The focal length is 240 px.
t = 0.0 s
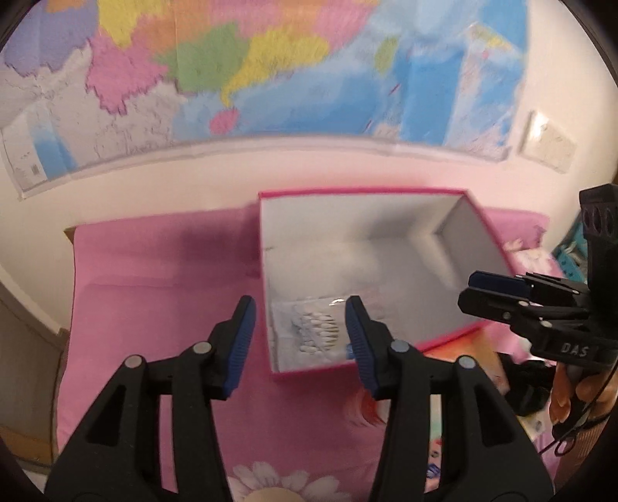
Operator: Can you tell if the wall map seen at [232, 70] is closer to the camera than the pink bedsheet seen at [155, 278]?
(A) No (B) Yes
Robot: B
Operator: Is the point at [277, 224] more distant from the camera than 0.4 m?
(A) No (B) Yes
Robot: A
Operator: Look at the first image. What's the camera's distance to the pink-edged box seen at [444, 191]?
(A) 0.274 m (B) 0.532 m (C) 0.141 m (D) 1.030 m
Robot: A
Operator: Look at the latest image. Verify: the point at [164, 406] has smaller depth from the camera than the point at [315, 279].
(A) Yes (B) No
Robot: A
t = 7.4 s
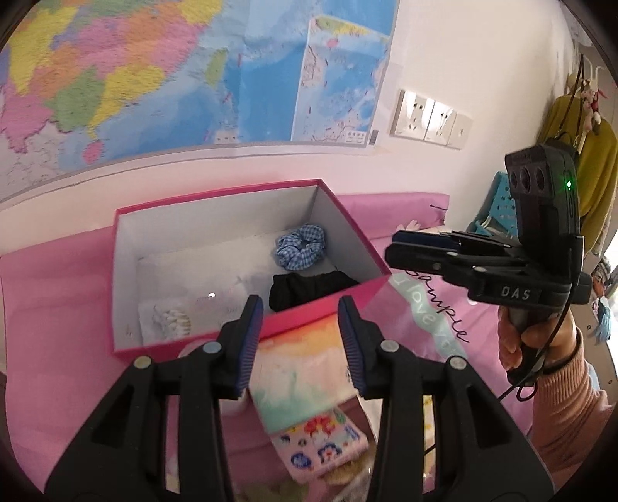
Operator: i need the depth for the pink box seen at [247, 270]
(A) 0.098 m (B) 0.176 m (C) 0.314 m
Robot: C
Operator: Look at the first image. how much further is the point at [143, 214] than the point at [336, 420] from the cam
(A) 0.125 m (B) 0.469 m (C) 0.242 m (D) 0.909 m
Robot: A
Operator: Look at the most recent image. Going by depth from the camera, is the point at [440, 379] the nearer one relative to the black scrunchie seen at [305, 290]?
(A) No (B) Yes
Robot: B
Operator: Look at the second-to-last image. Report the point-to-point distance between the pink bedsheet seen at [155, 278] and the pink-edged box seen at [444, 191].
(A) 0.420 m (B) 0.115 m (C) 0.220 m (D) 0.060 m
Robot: A
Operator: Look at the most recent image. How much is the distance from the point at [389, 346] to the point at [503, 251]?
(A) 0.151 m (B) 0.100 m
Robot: A
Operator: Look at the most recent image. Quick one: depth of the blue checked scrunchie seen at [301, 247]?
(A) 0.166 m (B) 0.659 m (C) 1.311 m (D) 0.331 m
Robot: D
